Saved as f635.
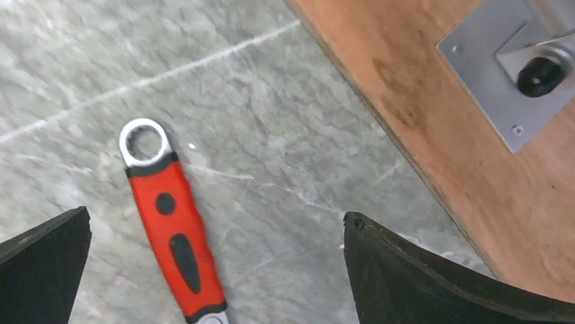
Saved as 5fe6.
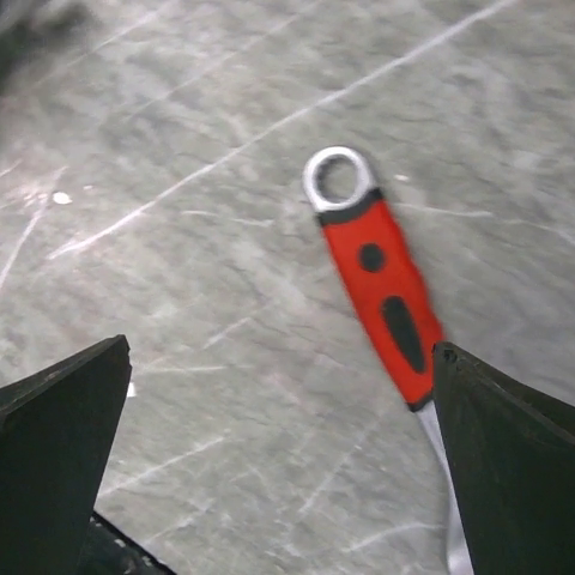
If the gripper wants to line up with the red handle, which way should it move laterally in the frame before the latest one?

left

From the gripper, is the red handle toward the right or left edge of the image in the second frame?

right

